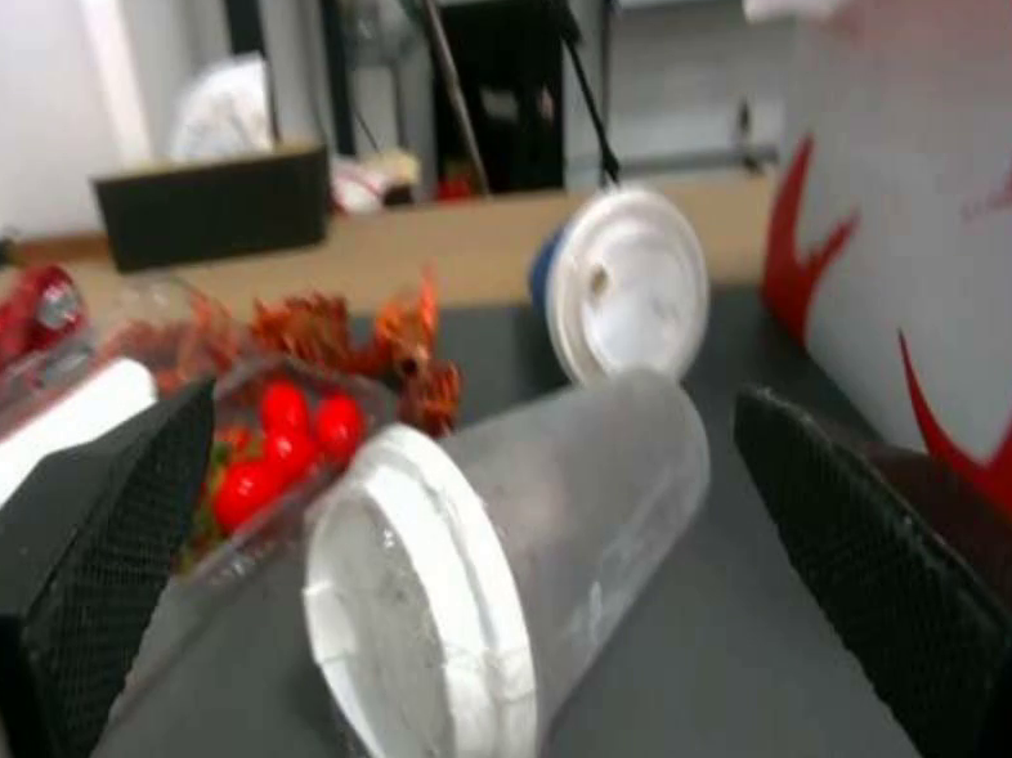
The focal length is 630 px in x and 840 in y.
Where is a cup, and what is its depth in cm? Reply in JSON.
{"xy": [479, 560], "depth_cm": 15.9}
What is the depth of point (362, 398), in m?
0.346
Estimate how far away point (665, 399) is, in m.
0.248
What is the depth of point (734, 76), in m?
2.467
